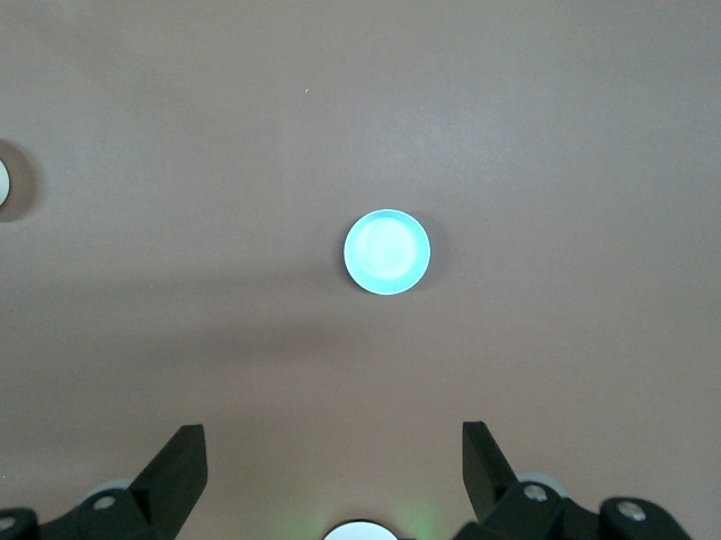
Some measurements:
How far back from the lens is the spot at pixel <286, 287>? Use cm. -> Around 66.0cm.
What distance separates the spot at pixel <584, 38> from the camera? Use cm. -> Its depth is about 58.6cm.
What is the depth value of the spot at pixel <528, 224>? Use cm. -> Somewhere near 63.6cm.
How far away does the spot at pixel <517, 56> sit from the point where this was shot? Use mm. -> I'd estimate 593mm.
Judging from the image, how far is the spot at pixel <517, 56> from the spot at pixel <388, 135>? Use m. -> It's about 0.205m.
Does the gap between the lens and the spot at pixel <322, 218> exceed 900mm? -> No
